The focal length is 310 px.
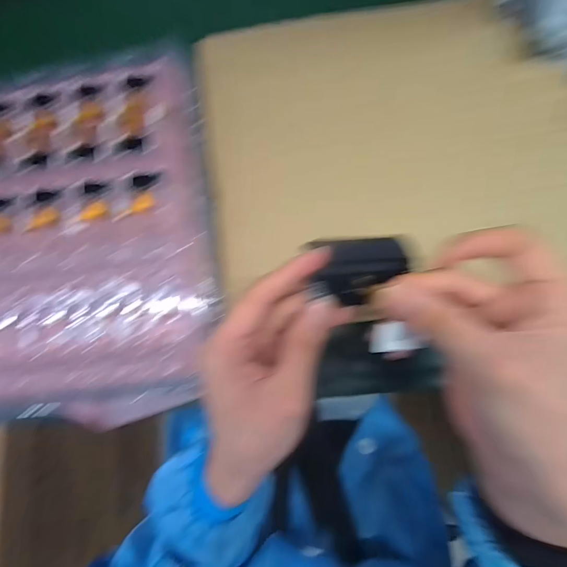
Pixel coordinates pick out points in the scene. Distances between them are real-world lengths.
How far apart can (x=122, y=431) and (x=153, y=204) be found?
28.61 inches

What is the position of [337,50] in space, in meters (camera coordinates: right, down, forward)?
(0.058, -0.254, 0.336)

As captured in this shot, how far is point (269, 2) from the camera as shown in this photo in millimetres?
944

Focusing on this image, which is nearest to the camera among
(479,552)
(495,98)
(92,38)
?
(479,552)

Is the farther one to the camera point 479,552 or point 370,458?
point 370,458

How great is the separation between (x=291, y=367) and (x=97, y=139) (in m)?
0.27

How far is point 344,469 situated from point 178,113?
440mm

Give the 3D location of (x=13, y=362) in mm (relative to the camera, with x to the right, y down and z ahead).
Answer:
(-236, 69, 270)

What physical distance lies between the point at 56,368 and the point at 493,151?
0.46m

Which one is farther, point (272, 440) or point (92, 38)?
point (92, 38)

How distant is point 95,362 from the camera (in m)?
0.26

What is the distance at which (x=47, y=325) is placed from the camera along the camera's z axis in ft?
0.88

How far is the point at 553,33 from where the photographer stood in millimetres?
277

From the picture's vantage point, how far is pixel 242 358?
180 mm

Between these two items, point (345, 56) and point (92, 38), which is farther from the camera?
point (92, 38)

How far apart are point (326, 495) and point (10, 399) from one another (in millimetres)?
336

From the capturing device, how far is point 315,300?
0.630 feet

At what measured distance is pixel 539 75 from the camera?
0.915ft

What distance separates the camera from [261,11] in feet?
3.12

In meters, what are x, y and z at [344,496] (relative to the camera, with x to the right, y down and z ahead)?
(0.073, 0.253, 0.367)

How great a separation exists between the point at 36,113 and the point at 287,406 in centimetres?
34.8

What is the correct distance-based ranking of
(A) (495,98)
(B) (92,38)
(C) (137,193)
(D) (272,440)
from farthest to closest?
(B) (92,38)
(A) (495,98)
(C) (137,193)
(D) (272,440)

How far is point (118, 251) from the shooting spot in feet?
0.89
